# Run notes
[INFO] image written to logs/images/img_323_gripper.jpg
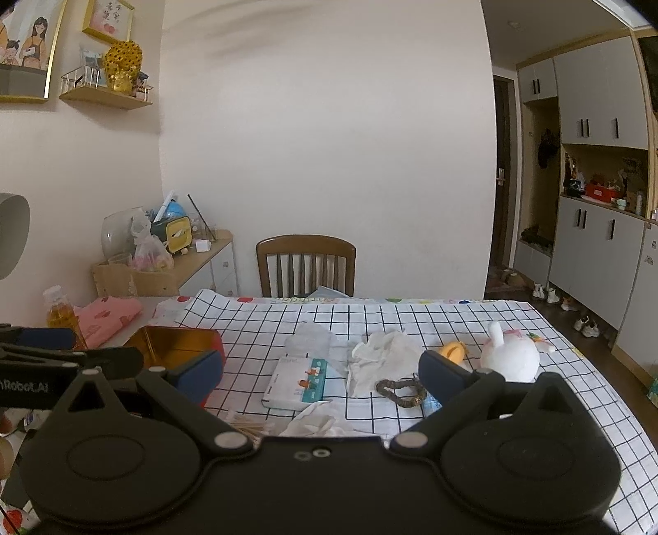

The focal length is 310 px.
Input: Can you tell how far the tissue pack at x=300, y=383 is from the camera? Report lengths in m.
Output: 0.46 metres
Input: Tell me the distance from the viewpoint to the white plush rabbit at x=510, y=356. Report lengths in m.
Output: 0.42 metres
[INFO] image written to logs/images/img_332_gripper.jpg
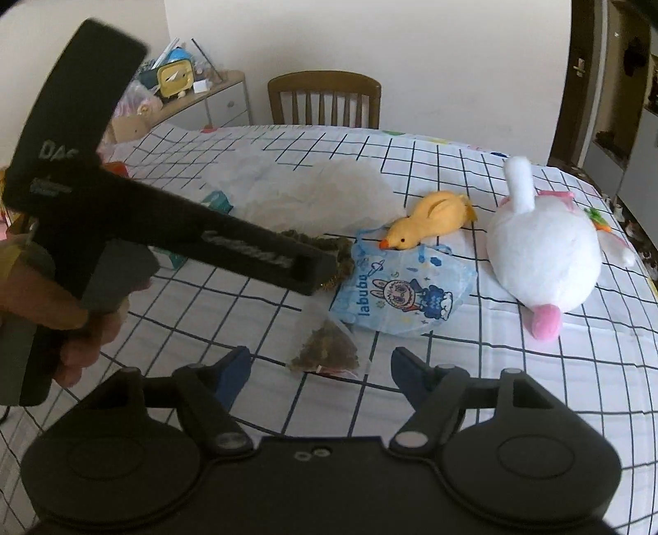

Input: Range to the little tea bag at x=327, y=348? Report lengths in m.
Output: 0.19 metres
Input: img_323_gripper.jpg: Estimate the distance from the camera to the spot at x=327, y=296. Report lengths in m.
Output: 1.29 metres
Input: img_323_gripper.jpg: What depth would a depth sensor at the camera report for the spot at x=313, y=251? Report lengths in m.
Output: 1.34 metres
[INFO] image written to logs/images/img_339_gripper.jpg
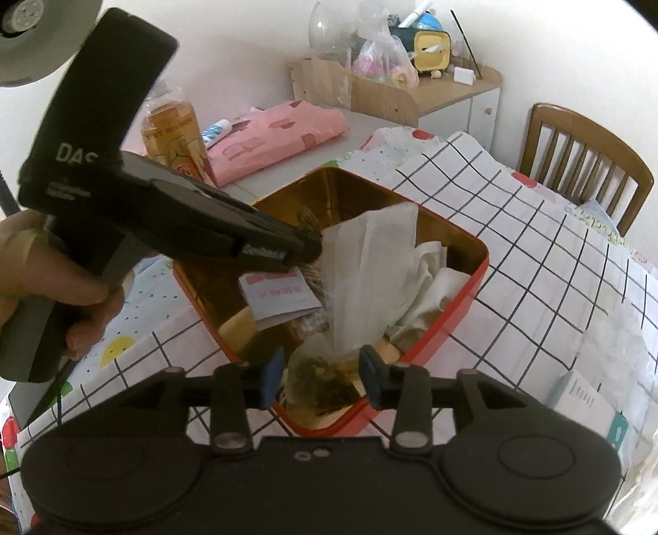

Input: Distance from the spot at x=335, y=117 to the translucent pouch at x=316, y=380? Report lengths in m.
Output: 0.43 metres
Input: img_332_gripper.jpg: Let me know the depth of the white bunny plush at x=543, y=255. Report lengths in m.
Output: 0.18 metres
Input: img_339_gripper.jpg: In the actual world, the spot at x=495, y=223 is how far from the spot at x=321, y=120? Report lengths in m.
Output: 0.32 metres
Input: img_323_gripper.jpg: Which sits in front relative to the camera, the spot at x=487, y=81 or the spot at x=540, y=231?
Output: the spot at x=487, y=81
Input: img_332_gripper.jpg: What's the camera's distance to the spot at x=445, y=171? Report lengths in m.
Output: 0.39 metres
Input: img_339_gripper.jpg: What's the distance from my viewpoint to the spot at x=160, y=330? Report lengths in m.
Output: 0.26 metres
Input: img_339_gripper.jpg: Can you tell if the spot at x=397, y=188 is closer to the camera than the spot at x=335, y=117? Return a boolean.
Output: true
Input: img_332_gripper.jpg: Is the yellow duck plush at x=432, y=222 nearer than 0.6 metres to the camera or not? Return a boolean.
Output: true
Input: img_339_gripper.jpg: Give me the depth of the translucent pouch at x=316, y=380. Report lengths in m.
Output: 0.20 metres
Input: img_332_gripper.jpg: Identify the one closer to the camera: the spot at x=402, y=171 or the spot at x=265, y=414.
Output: the spot at x=265, y=414
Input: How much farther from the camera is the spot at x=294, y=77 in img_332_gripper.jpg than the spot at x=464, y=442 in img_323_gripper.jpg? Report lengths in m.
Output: 0.90 metres
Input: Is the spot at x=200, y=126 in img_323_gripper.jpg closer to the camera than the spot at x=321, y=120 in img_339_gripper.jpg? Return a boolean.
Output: false
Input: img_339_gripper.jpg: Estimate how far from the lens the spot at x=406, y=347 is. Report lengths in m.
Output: 0.20 metres
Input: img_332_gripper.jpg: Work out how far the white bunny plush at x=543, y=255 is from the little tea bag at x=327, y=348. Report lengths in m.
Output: 0.17 metres
